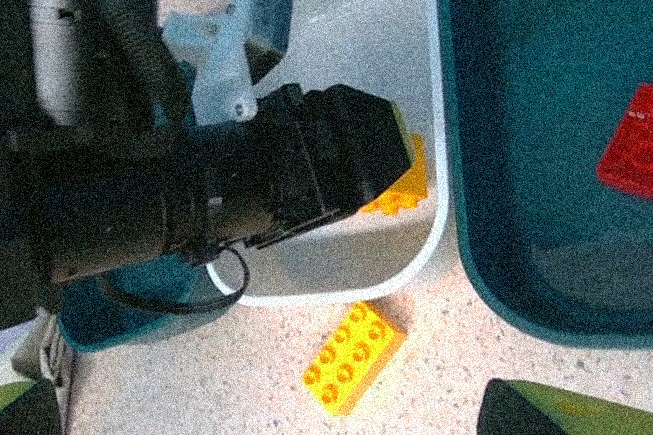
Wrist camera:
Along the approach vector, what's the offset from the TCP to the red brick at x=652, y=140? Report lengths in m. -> 0.174 meters ahead.
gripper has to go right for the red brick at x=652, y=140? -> Yes
